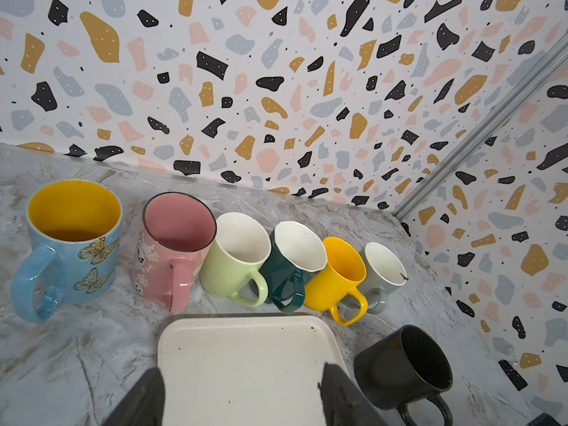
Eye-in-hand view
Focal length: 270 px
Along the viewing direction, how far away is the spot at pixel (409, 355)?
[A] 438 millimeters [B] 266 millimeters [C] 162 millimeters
A

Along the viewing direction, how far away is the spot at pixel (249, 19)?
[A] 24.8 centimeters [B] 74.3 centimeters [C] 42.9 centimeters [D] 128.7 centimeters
C

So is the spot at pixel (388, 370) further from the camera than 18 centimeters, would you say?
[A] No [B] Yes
B

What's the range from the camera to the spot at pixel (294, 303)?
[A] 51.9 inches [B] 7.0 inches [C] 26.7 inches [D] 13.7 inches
D

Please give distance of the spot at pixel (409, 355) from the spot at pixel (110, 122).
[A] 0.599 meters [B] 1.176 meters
A

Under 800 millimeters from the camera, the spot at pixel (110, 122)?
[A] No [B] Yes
B

